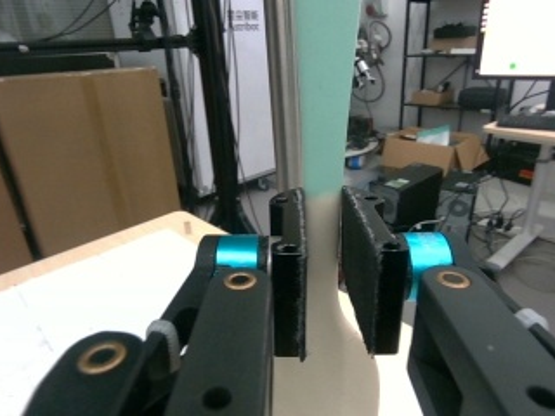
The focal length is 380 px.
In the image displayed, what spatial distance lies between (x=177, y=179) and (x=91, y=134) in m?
0.54

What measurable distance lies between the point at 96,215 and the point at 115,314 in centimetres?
153.9

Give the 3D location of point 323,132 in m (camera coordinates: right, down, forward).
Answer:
(0.012, -0.019, 0.095)

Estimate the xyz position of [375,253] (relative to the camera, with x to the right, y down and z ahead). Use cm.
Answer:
(1.9, 0.9, 7.4)

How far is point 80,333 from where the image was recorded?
1.577 ft

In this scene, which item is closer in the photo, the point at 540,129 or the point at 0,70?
the point at 540,129

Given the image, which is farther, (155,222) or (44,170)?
(44,170)

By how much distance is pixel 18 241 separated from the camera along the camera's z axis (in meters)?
1.75

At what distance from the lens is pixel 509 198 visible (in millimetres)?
2210

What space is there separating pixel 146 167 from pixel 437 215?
4.819ft

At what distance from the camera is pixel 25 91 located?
158.5cm

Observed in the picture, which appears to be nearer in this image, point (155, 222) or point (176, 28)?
point (155, 222)

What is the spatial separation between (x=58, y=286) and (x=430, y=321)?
64.3cm

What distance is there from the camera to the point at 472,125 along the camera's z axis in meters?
2.74

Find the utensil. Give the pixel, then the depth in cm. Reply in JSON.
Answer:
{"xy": [325, 104], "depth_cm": 9.3}

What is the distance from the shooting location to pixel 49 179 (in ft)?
5.63

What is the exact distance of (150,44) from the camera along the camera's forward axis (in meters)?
1.26

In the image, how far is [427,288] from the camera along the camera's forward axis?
0.06 m
